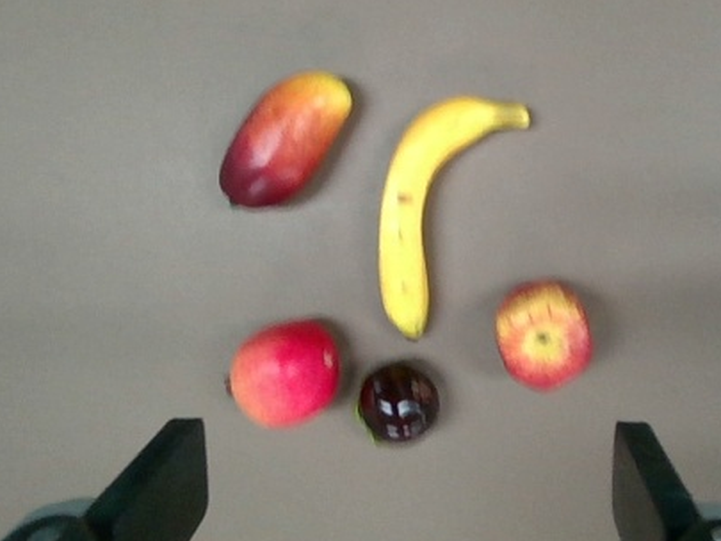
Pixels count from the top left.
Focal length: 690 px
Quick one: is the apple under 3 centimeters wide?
no

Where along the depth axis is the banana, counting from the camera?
about 49.9 centimeters

